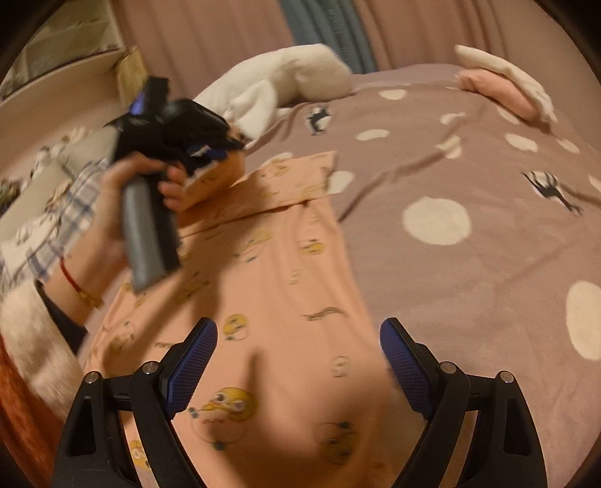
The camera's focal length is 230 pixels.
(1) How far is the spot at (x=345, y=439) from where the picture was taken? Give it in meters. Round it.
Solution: 0.09 meters
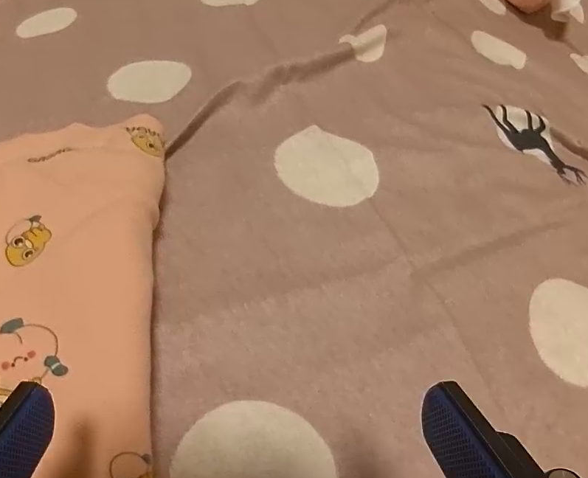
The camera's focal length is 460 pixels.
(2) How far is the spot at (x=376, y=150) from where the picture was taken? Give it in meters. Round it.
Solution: 0.29 meters
